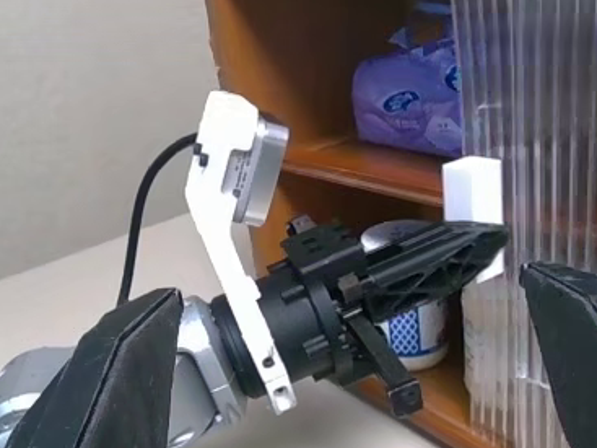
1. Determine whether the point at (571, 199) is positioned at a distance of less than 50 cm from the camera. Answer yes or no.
Yes
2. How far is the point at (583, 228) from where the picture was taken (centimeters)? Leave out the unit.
25.1
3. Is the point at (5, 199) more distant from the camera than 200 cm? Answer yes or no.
No
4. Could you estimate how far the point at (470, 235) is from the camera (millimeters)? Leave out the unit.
253
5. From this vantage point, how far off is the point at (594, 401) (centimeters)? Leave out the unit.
8.2
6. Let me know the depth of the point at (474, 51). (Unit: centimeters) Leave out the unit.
25.7
